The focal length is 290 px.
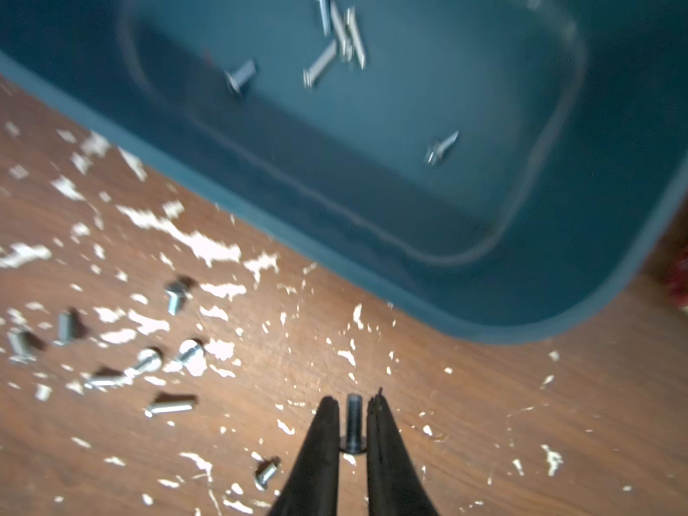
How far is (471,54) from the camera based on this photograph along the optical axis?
14.5cm

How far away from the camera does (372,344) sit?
16.4 centimetres

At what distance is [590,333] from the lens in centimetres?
16.2

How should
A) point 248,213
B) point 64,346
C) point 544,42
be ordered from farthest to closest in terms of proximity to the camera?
point 64,346 > point 544,42 > point 248,213

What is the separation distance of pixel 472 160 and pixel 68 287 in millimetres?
229

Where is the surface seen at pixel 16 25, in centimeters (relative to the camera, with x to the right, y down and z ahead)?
(-11.0, -7.3, 9.7)

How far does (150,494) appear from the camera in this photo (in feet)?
0.572

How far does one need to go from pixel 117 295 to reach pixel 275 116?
0.414 ft

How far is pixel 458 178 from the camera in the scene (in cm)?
15.1

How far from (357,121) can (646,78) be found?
120 millimetres

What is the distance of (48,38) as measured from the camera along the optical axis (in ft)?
0.349

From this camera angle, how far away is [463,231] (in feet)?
0.505

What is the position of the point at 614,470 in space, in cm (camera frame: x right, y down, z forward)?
(15.9, 11.7, 17.0)

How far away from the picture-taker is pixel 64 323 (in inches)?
6.28

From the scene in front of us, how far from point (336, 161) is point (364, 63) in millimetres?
48

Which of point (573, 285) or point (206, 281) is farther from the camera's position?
point (206, 281)

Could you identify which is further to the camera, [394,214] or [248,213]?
[394,214]

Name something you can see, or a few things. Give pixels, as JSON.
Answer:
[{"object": "held screw", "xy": [353, 420]}]
